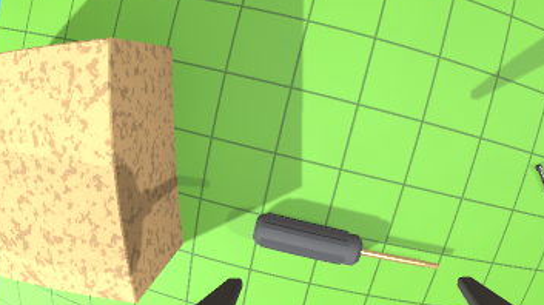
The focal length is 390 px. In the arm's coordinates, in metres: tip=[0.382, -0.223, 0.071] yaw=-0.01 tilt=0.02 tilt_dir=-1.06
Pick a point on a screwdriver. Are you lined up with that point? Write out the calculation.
Screwdriver: pixel (318, 242)
Spot straight below the gripper: (339, 197)
Offset right in the picture ~ -0.013 m
Offset up in the picture ~ -0.021 m
Picture right, in the arm's axes = (cos(yaw), sin(yaw)) = (cos(-0.01), sin(-0.01)) = (1.000, -0.010)
Picture up, in the arm's axes = (-sin(yaw), cos(yaw)) = (0.010, 1.000)
Move = offset right * picture right + offset up * picture up = -0.013 * (1.000, -0.010) + (-0.021) * (0.010, 1.000) = (-0.013, -0.021) m
Target = tip + move = (0.382, -0.223) + (-0.013, -0.021) = (0.369, -0.244) m
Distance to move = sqrt((-0.013)**2 + (-0.021)**2) = 0.025 m
Lined up (within 0.02 m)? 0.025 >= 0.02, so no
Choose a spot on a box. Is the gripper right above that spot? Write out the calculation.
Box: pixel (73, 164)
Spot straight below the gripper: (339, 197)
Offset right in the picture ~ -0.126 m
Offset up in the picture ~ 0.037 m
Picture right, in the arm's axes = (cos(yaw), sin(yaw)) = (cos(-0.01), sin(-0.01)) = (1.000, -0.010)
Picture up, in the arm's axes = (-sin(yaw), cos(yaw)) = (0.010, 1.000)
Move = offset right * picture right + offset up * picture up = -0.126 * (1.000, -0.010) + 0.037 * (0.010, 1.000) = (-0.126, 0.038) m
Target = tip + move = (0.382, -0.223) + (-0.126, 0.038) = (0.256, -0.185) m
Distance to move = sqrt((-0.126)**2 + 0.038**2) = 0.132 m
Lined up (within 0.02 m)? 0.132 >= 0.02, so no
